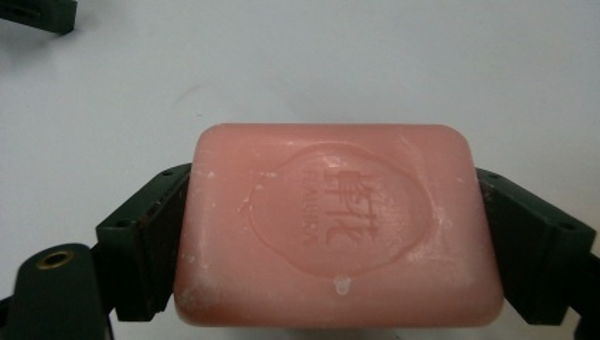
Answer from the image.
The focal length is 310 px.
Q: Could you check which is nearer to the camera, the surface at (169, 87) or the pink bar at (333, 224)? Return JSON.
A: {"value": "pink bar at (333, 224)"}
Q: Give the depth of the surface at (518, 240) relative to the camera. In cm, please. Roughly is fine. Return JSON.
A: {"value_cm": 7}
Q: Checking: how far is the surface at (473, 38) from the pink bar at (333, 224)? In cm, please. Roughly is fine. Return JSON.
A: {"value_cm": 17}
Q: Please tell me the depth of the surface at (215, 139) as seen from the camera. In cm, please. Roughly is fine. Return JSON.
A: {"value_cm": 8}
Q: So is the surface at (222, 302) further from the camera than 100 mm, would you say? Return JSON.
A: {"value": false}
